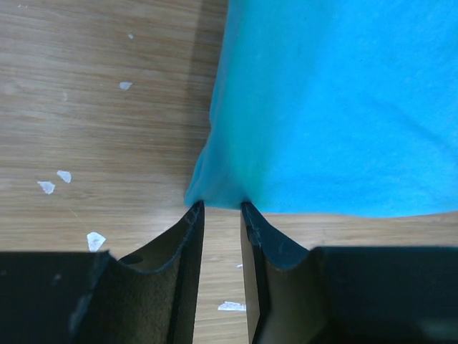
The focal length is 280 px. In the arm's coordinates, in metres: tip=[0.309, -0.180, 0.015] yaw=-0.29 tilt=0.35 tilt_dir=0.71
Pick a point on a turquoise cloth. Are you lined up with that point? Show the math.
Turquoise cloth: pixel (334, 109)
Spot straight below the gripper: (222, 205)
Gap right in the picture ~ 0.050 m
Gap up in the picture ~ 0.053 m
Picture right, in the arm's axes = (cos(yaw), sin(yaw)) = (cos(-0.29), sin(-0.29)) = (0.958, -0.286)
Picture up, in the arm's axes = (-sin(yaw), cos(yaw)) = (0.286, 0.958)
Move = gap right * picture right + gap up * picture up = 0.050 * (0.958, -0.286) + 0.053 * (0.286, 0.958) = (0.063, 0.036) m
New position = tip + move = (0.309, -0.180) + (0.063, 0.036) = (0.372, -0.144) m
Distance to move = sqrt(0.063**2 + 0.036**2) = 0.073 m
Lined up (within 0.02 m)? 0.073 >= 0.02, so no
